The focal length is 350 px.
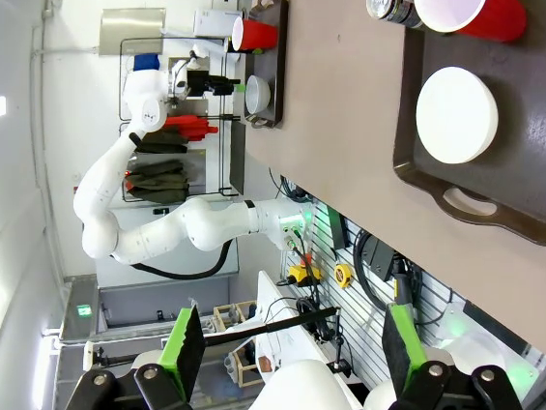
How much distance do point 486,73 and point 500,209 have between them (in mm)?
167

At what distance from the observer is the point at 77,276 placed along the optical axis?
4.417 meters

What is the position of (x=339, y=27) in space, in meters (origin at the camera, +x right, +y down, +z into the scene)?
(0.132, -0.361, 0.641)

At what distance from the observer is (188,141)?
4.158m

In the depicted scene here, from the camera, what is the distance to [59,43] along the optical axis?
3.365 metres

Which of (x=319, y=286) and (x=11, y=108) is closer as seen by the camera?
(x=319, y=286)

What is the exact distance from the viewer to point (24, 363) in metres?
2.747

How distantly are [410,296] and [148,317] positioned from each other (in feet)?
15.430

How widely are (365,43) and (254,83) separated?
1.507ft

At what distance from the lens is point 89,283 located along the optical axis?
438.6cm

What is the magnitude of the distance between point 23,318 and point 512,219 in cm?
410.7

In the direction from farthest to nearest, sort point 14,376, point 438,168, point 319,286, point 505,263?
point 14,376 > point 319,286 > point 438,168 > point 505,263

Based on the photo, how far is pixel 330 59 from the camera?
27.26 inches

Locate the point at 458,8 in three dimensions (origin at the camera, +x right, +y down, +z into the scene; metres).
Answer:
(0.194, -0.212, 0.295)

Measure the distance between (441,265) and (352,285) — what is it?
0.507 m

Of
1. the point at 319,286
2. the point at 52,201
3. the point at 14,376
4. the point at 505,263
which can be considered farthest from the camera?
the point at 52,201

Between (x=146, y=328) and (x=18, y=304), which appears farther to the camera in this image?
(x=146, y=328)

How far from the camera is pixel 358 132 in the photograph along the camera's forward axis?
2.062ft

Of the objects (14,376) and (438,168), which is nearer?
(438,168)

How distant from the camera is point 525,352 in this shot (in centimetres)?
43.4

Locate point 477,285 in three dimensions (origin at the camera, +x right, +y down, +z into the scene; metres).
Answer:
(0.270, 0.105, 0.399)

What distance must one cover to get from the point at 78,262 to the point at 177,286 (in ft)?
4.825

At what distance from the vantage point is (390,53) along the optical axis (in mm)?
517
